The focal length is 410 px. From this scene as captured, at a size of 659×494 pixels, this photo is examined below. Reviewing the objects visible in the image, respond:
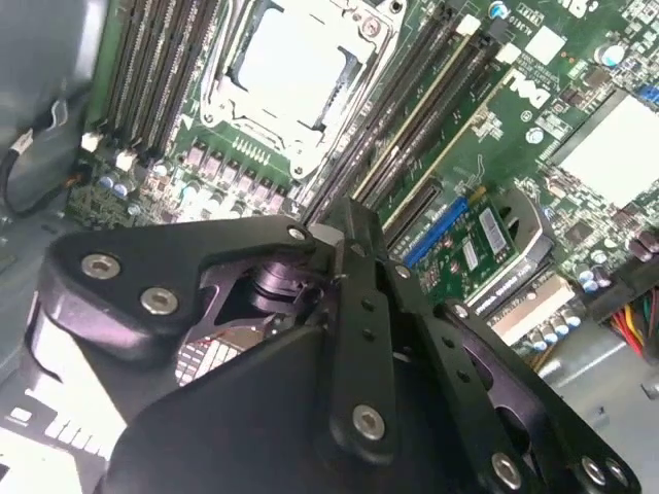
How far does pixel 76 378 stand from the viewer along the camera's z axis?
7.0cm

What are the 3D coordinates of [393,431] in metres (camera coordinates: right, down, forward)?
(0.011, 0.030, 0.066)

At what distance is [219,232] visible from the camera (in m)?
0.101

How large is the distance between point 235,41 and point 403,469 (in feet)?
0.633

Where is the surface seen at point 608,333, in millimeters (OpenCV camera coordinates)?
(170, 55, 245)

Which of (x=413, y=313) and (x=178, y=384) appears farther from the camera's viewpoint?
(x=413, y=313)

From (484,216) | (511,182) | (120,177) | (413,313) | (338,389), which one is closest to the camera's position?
(338,389)

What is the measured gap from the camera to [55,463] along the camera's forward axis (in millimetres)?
171

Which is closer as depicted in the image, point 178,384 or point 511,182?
point 178,384

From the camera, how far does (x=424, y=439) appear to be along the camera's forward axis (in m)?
0.074

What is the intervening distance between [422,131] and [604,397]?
7.24 inches

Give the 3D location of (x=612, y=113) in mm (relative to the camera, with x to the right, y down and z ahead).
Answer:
(130, -60, 185)

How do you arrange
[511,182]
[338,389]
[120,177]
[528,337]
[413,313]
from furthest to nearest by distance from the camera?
[528,337] → [120,177] → [511,182] → [413,313] → [338,389]

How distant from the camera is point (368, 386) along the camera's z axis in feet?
0.238

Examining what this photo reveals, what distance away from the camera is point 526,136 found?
0.674 ft

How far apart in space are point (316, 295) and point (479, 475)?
66 millimetres

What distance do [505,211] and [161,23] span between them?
18.8 centimetres

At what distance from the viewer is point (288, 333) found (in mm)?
87

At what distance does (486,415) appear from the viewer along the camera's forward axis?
79 millimetres

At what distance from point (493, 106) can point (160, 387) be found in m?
0.195

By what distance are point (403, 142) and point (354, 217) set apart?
3.13 inches

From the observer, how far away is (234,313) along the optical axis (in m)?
0.107

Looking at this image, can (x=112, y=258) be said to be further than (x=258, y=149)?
No
